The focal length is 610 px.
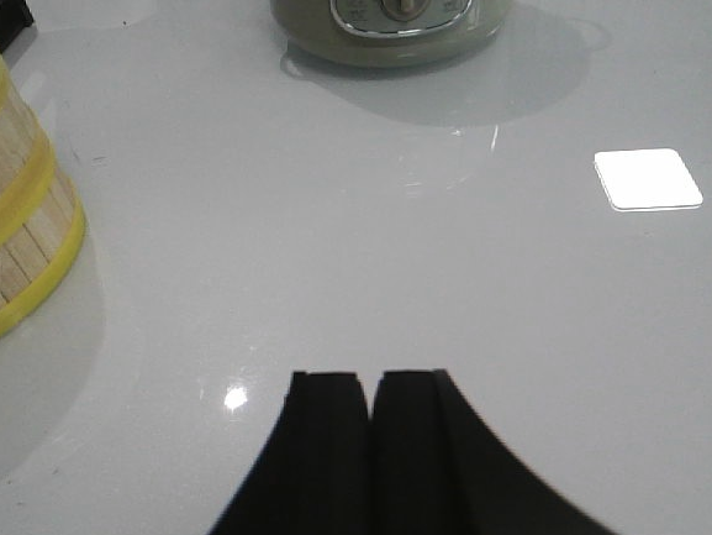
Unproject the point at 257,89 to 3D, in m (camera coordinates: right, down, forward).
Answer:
(-0.094, -0.169, 0.577)

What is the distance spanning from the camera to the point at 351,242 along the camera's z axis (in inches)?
16.42

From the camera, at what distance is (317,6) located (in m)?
0.521

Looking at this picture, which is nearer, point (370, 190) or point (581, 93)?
point (370, 190)

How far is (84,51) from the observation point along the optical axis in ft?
2.147

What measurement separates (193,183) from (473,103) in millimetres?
250

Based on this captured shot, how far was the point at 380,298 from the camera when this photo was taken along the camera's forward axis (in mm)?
380

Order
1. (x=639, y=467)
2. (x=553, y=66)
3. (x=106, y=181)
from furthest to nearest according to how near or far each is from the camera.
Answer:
1. (x=553, y=66)
2. (x=106, y=181)
3. (x=639, y=467)

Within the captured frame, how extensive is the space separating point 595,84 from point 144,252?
1.342 feet

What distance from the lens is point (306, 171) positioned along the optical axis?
0.480 m

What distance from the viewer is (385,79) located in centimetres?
57.2

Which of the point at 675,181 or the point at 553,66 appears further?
the point at 553,66

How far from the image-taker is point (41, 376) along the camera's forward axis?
36.8 cm

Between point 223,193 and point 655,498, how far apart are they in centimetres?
34.5

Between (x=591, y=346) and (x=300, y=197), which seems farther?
(x=300, y=197)

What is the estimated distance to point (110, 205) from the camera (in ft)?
1.552

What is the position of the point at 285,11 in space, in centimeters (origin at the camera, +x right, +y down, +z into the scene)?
(-6.5, -23.6, 55.9)

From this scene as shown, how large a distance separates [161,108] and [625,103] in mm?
414

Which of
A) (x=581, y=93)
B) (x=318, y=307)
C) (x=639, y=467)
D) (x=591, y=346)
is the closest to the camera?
(x=639, y=467)

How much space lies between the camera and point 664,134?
1.591 ft

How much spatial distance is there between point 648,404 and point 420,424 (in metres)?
0.272

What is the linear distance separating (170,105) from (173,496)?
377 mm

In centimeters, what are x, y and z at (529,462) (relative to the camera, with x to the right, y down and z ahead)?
(8.8, 9.8, 31.0)
